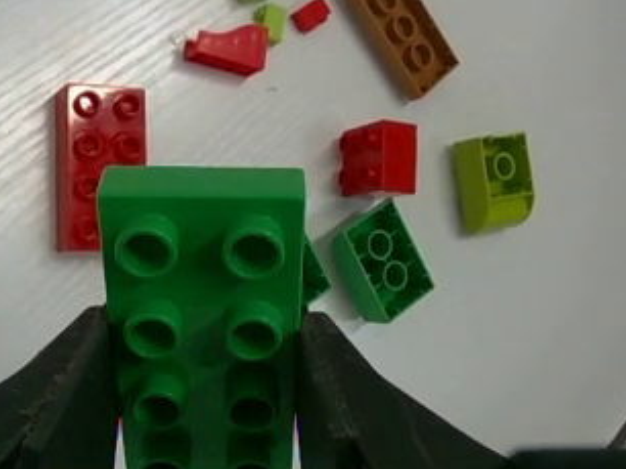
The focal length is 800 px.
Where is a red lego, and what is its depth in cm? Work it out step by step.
Position in the image: (381, 150)
Endpoints: (342, 158), (416, 158)
Size in the image = 416 - 342 = 74 px
Real size ~ 3.4 cm
Depth = focal length * real size / size in the image = 800 * 3.4 / 74 = 36.8 cm
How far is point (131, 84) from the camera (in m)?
0.332
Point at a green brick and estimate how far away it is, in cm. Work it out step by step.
Position in the image: (203, 246)
Endpoints: (110, 327), (296, 331)
Size in the image = sqrt((296 - 110)**2 + (331 - 327)**2) = 186 px
Real size ~ 3.1 cm
Depth = focal length * real size / size in the image = 800 * 3.1 / 186 = 13.3 cm
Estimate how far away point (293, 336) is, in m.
0.132
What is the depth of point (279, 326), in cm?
12.8
